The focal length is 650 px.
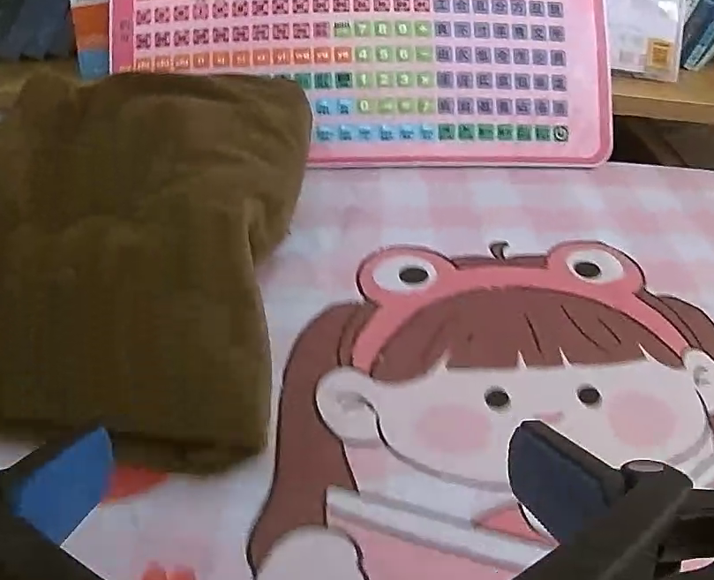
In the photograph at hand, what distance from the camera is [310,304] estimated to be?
0.954 feet

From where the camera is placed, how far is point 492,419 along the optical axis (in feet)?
0.773

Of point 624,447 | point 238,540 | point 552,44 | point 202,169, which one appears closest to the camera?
point 238,540

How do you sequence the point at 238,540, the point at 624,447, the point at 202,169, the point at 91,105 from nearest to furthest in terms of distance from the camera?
the point at 238,540
the point at 624,447
the point at 202,169
the point at 91,105

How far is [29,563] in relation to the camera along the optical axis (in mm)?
62

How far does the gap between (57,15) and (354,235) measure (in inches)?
12.79

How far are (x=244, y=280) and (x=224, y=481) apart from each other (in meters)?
0.069

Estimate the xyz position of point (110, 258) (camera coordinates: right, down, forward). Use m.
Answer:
(-0.084, -0.011, 0.215)

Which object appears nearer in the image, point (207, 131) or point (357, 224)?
point (207, 131)

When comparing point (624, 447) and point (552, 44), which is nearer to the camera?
point (624, 447)

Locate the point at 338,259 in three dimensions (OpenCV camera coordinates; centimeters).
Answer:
(-0.9, -1.5, 31.9)

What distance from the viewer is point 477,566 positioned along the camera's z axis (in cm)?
18.7

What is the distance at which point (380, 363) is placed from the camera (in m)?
0.260

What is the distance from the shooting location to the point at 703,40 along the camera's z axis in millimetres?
442

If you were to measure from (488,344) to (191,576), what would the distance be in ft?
0.490

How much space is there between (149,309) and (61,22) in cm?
37.3

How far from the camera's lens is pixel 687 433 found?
0.226 metres

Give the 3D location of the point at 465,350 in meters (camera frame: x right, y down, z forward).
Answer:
(0.044, 0.024, 0.267)

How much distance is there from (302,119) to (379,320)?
0.122 m

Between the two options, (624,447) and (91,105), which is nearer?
(624,447)

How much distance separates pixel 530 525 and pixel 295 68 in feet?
0.953

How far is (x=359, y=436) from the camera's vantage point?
0.753ft

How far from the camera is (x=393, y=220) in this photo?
34.8cm
